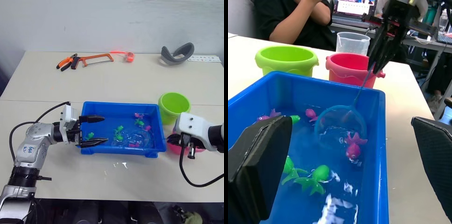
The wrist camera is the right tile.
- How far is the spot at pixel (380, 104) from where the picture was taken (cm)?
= 25.0
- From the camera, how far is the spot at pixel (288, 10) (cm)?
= 90.1
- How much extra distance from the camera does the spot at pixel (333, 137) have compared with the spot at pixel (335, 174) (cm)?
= 5.7
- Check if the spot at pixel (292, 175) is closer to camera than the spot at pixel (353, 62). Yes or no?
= Yes
